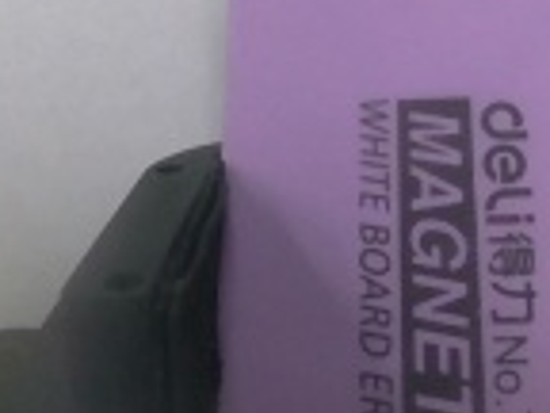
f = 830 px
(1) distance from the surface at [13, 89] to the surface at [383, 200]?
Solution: ~0.080 m
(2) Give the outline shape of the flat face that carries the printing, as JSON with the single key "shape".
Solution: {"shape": "rectangular"}
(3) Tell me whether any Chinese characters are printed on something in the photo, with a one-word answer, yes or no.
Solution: Yes
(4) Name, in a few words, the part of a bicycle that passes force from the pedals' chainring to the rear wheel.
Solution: the chain
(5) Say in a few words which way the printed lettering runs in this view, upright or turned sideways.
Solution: turned sideways
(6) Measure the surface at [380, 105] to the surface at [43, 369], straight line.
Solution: ~0.042 m
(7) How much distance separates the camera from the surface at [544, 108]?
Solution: ~0.083 m
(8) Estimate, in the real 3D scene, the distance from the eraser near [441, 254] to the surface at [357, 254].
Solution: ~0.008 m
